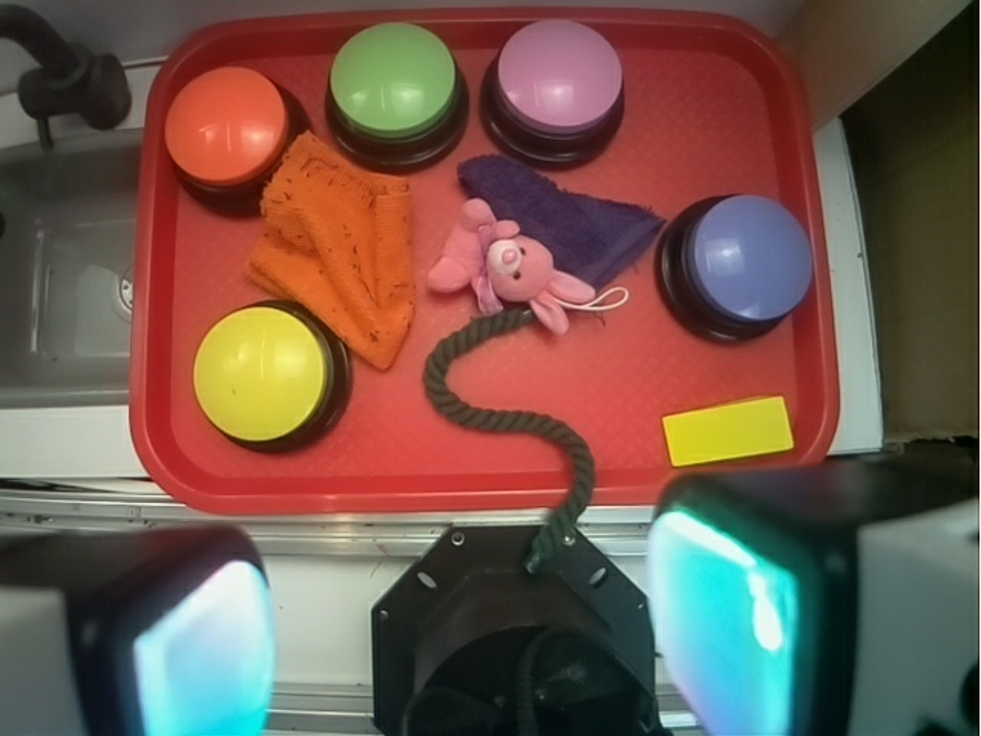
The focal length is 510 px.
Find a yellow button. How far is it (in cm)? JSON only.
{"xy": [262, 373], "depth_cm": 25.9}
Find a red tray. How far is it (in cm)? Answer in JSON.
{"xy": [462, 468], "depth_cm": 29.4}
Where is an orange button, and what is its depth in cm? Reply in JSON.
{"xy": [229, 129], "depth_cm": 27.1}
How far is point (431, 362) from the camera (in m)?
0.29
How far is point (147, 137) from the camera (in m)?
0.29
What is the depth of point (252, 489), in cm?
28.7
